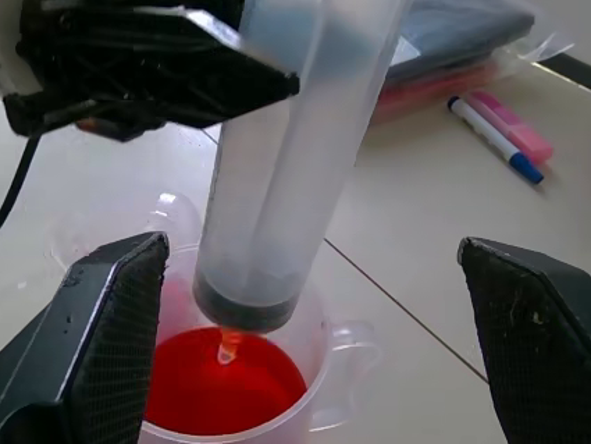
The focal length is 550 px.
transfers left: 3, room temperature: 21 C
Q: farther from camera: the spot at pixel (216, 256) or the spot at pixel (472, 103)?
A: the spot at pixel (472, 103)
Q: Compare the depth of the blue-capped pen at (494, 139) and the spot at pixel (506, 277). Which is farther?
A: the blue-capped pen at (494, 139)
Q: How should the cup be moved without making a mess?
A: Keep it upright and move it slowly so the liquid inside doesn't spill.
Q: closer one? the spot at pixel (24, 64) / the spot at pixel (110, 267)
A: the spot at pixel (110, 267)
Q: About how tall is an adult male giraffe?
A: An adult male giraffe is usually about 5 to 5.5 metres tall.
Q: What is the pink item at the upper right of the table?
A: A pink marker or highlighter
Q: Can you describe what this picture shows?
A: A large clear syringe is held with its tip over a clear cup of red liquid on a pale table, with black gripper fingers at the sides and pens and a plastic-wrapped package behind.
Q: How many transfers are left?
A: 3 transfers
